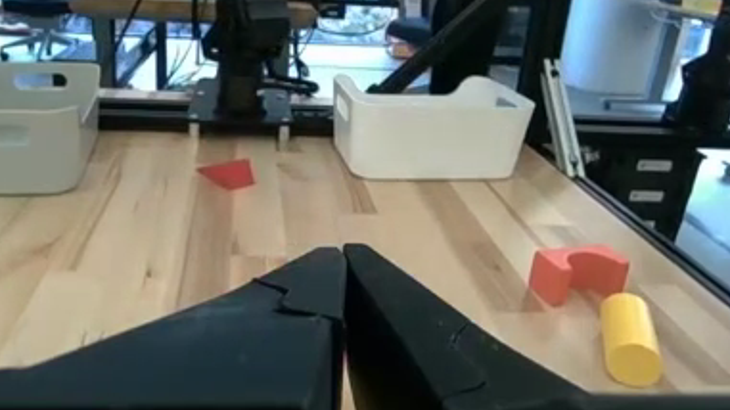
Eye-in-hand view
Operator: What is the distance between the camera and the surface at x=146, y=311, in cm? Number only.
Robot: 40.3
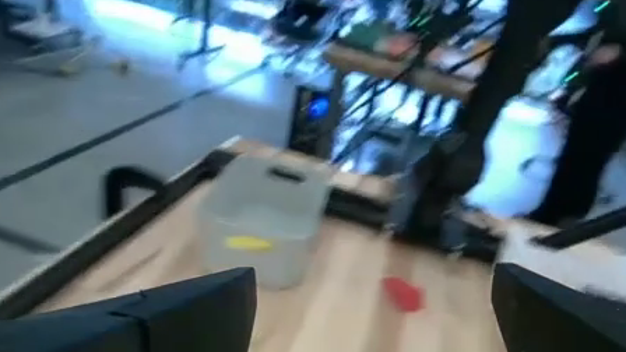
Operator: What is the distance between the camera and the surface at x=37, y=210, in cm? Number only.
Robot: 204.3
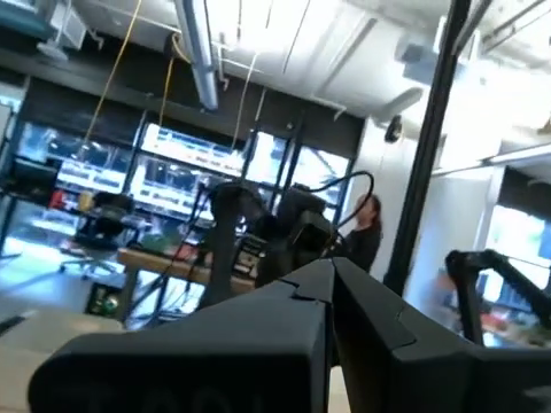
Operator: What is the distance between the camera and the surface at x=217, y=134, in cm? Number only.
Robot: 460.0
